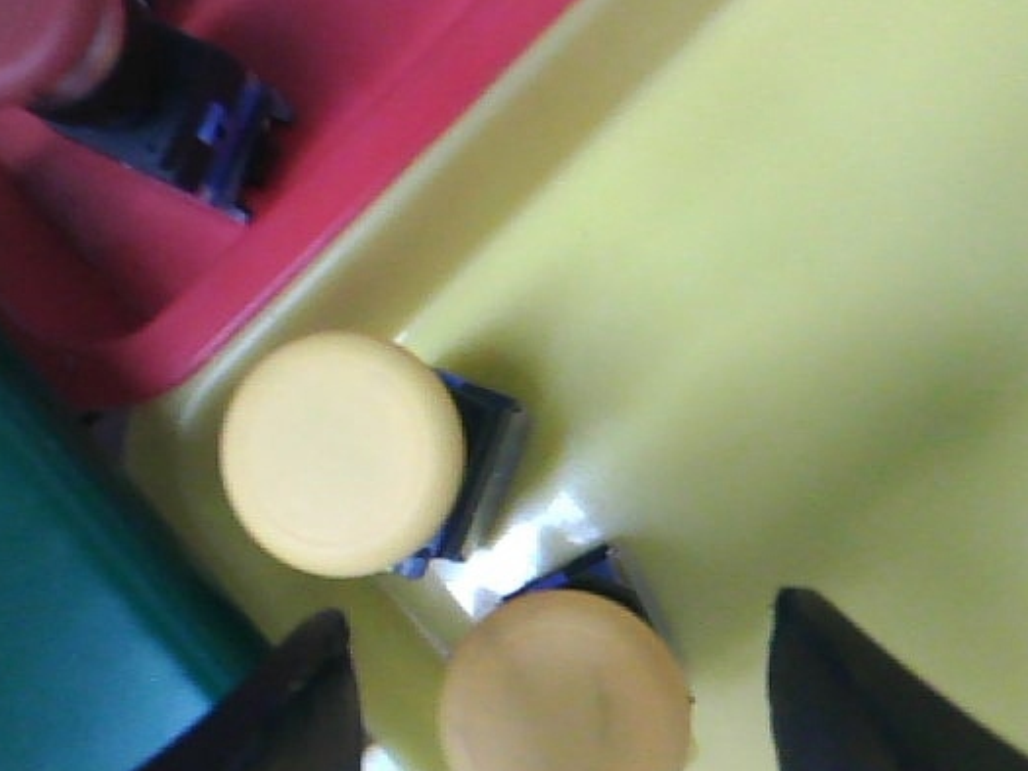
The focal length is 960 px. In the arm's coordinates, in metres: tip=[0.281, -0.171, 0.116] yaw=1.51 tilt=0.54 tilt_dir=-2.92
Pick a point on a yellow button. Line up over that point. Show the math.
Yellow button: pixel (566, 715)
Spot straight below the gripper: (594, 658)
Error right in the picture ≈ -0.005 m
Error up in the picture ≈ -0.007 m
Picture right, in the arm's axes = (cos(yaw), sin(yaw)) = (cos(1.51), sin(1.51)) = (0.061, 0.998)
Picture up, in the arm's axes = (-sin(yaw), cos(yaw)) = (-0.998, 0.061)
Move = error right × picture right + error up × picture up = -0.005 × (0.061, 0.998) + (-0.007) × (-0.998, 0.061) = (0.007, -0.005) m
New position = tip + move = (0.281, -0.171) + (0.007, -0.005) = (0.288, -0.176) m
Length of the move = √(0.007² + (-0.005)²) = 0.009 m
Lined up already (within 0.02 m)? 0.009 < 0.02, so yes
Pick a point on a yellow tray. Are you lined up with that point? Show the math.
Yellow tray: pixel (872, 298)
Spot straight below the gripper: (594, 658)
Error right in the picture ≈ 0.054 m
Error up in the picture ≈ 0.068 m
Picture right, in the arm's axes = (cos(yaw), sin(yaw)) = (cos(1.51), sin(1.51)) = (0.061, 0.998)
Picture up, in the arm's axes = (-sin(yaw), cos(yaw)) = (-0.998, 0.061)
Move = error right × picture right + error up × picture up = 0.054 × (0.061, 0.998) + 0.068 × (-0.998, 0.061) = (-0.065, 0.058) m
New position = tip + move = (0.281, -0.171) + (-0.065, 0.058) = (0.216, -0.113) m
Length of the move = √((-0.065)² + 0.058²) = 0.087 m
Lined up (within 0.02 m)? 0.087 ≥ 0.02, so no
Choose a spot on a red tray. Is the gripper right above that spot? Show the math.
Red tray: pixel (392, 102)
Spot straight below the gripper: (594, 658)
Error right in the picture ≈ -0.042 m
Error up in the picture ≈ 0.107 m
Picture right, in the arm's axes = (cos(yaw), sin(yaw)) = (cos(1.51), sin(1.51)) = (0.061, 0.998)
Picture up, in the arm's axes = (-sin(yaw), cos(yaw)) = (-0.998, 0.061)
Move = error right × picture right + error up × picture up = -0.042 × (0.061, 0.998) + 0.107 × (-0.998, 0.061) = (-0.109, -0.035) m
New position = tip + move = (0.281, -0.171) + (-0.109, -0.035) = (0.172, -0.206) m
Length of the move = √((-0.109)² + (-0.035)²) = 0.114 m
Lined up (within 0.02 m)? 0.114 ≥ 0.02, so no
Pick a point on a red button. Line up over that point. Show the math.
Red button: pixel (8, 28)
Spot straight below the gripper: (594, 658)
Error right in the picture ≈ -0.088 m
Error up in the picture ≈ 0.101 m
Picture right, in the arm's axes = (cos(yaw), sin(yaw)) = (cos(1.51), sin(1.51)) = (0.061, 0.998)
Picture up, in the arm's axes = (-sin(yaw), cos(yaw)) = (-0.998, 0.061)
Move = error right × picture right + error up × picture up = -0.088 × (0.061, 0.998) + 0.101 × (-0.998, 0.061) = (-0.106, -0.082) m
New position = tip + move = (0.281, -0.171) + (-0.106, -0.082) = (0.175, -0.253) m
Length of the move = √((-0.106)² + (-0.082)²) = 0.134 m
Lined up already (within 0.02 m)? 0.134 ≥ 0.02, so no
